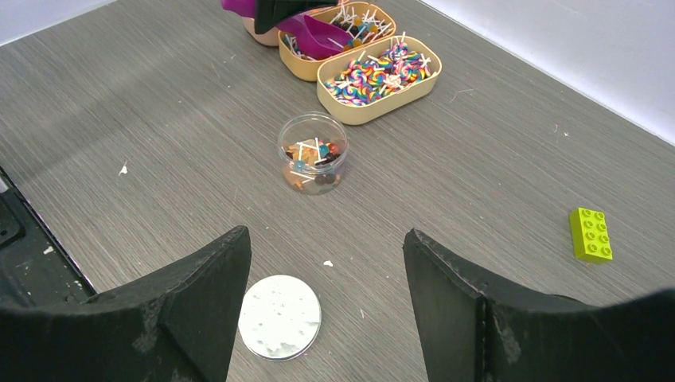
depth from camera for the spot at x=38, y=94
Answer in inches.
18.7
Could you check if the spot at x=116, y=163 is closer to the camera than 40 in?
Yes
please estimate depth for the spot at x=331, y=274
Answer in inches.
15.0
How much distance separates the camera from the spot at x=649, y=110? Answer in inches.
21.3
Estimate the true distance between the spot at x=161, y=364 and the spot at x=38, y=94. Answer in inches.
22.8
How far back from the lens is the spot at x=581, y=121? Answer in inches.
21.1
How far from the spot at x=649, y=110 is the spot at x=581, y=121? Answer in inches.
4.5
